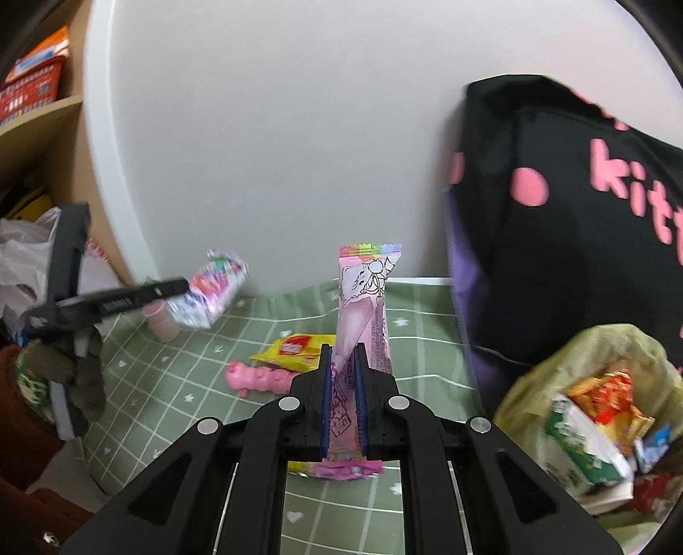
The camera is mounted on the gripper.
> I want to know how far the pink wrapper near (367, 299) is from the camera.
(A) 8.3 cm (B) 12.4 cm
B
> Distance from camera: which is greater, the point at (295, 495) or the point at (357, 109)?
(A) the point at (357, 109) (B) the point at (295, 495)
A
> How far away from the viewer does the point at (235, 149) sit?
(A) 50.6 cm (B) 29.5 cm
B
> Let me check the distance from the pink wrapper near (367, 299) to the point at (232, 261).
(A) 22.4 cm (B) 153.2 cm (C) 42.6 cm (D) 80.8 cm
A
